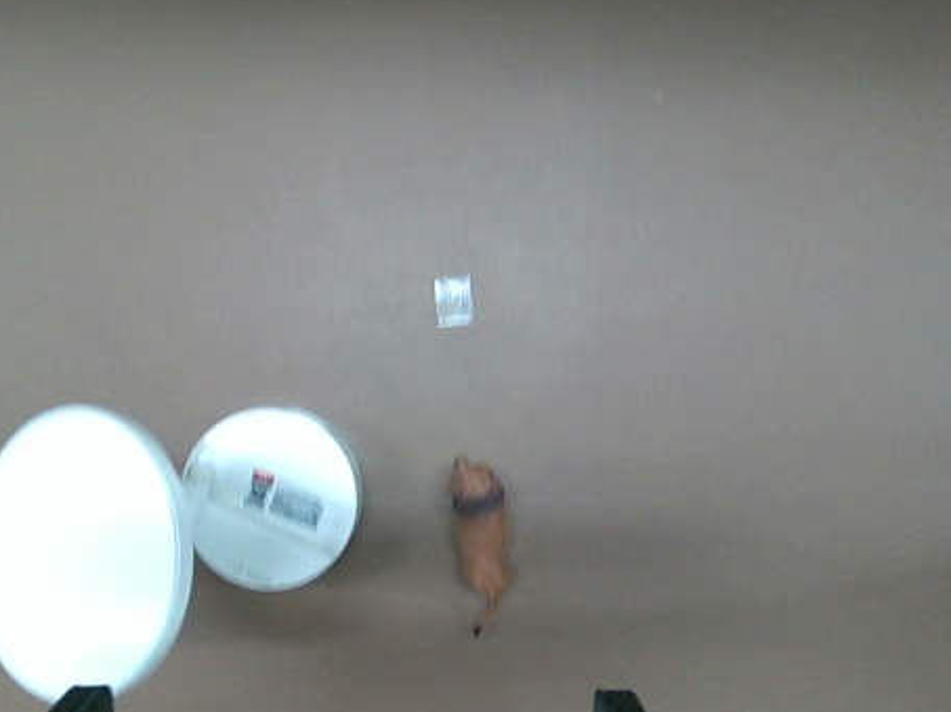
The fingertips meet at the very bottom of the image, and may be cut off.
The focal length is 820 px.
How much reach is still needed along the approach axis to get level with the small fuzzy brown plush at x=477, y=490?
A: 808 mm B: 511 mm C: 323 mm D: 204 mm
C
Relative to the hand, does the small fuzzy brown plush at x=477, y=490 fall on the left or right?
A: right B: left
A
